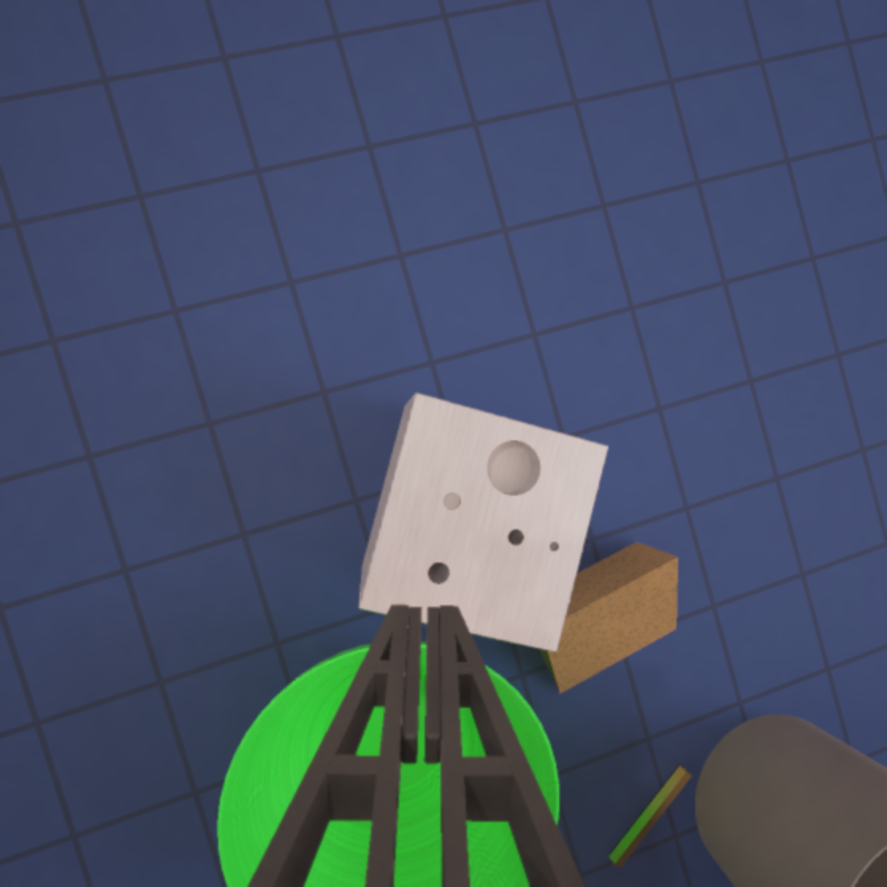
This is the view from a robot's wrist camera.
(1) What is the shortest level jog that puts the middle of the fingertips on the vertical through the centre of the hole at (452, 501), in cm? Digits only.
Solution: 2.4
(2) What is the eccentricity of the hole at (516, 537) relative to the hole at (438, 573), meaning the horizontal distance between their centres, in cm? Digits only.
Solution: 3.4
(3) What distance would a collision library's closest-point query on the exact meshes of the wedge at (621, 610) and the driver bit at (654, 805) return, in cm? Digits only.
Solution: 6.9
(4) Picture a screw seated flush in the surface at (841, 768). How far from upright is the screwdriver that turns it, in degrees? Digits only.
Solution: 88
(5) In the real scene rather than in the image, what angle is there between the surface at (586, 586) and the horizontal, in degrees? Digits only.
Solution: 90
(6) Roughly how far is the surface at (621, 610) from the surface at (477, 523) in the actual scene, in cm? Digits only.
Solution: 10.9
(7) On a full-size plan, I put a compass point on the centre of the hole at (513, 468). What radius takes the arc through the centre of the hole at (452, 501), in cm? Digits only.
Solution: 2.9
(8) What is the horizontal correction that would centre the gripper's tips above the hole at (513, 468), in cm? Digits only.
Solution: 5.2
